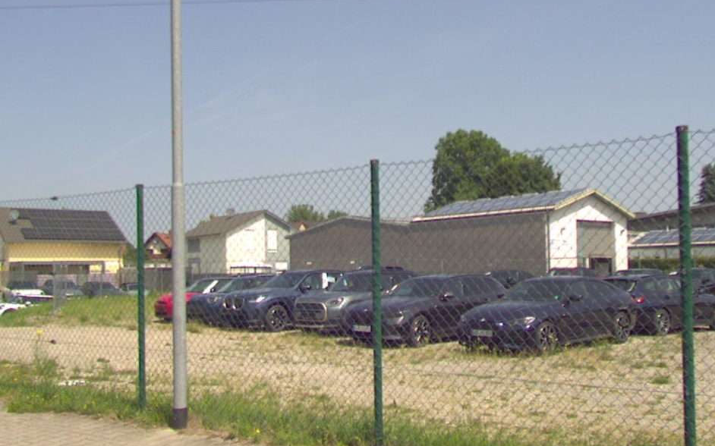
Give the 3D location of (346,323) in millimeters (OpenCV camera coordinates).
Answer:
(-251, 2158, 16691)

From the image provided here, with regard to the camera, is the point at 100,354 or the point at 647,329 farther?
the point at 647,329

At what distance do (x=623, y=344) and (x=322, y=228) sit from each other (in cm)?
3868

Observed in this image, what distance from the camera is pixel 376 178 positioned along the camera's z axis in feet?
17.7

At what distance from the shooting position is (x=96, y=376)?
41.1 ft

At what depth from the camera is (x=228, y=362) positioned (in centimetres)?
1468

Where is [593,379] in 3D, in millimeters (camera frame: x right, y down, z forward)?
(3634, 2359, 11775)

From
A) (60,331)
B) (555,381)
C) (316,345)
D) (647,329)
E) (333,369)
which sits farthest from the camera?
(60,331)

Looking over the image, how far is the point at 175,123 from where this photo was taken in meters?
6.28

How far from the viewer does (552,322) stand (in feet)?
48.3

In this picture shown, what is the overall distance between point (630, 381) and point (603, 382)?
1.30 ft

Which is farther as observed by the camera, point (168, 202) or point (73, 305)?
point (73, 305)

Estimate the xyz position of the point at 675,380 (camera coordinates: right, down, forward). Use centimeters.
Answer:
(483, 233, 1164)

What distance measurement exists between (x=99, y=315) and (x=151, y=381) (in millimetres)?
18169

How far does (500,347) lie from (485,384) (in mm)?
2876

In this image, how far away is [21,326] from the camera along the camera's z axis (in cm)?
2533

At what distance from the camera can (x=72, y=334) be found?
2210 cm

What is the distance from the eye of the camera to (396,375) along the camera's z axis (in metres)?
12.5

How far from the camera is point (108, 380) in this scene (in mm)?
12128

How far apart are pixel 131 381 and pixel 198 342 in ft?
21.6

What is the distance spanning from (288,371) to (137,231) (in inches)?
273

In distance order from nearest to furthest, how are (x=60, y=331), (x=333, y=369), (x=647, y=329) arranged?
(x=333, y=369)
(x=647, y=329)
(x=60, y=331)

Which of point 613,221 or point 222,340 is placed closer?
point 222,340
